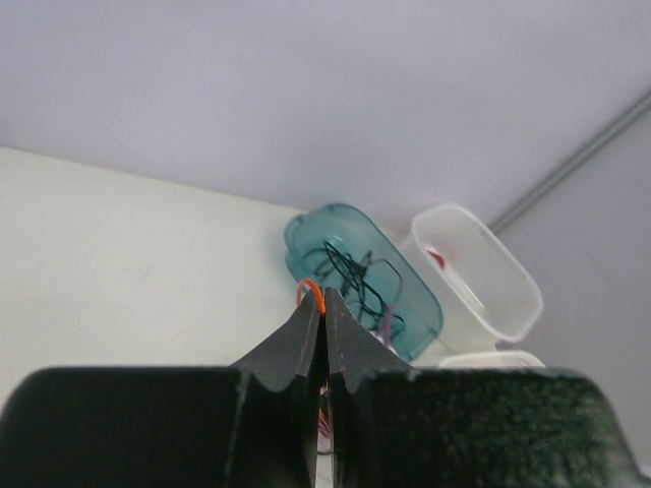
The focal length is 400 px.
- Which of the spot at pixel (582,160) and the spot at pixel (156,266) is at the greater distance from the camera?
= spot at pixel (582,160)
- How far away from the viewer does the spot at pixel (84,143) sit (cm)? Round it. Leave out the unit.
= 74
- what's the real distance the spot at pixel (420,70) to the spot at pixel (297,241)
(in cm) Round it. Leave out the unit.
= 40
- How far does the spot at pixel (578,76) lie from the point of view of this shot (cm)? Round it. Leave out the unit.
= 78
- In this picture, how far from the camera is the spot at pixel (297,241) (cm)? Round it. Leave out the unit.
= 82
- Estimate the distance between the camera and the spot at pixel (573,61). (in cm) Round it. Leave out the unit.
= 75
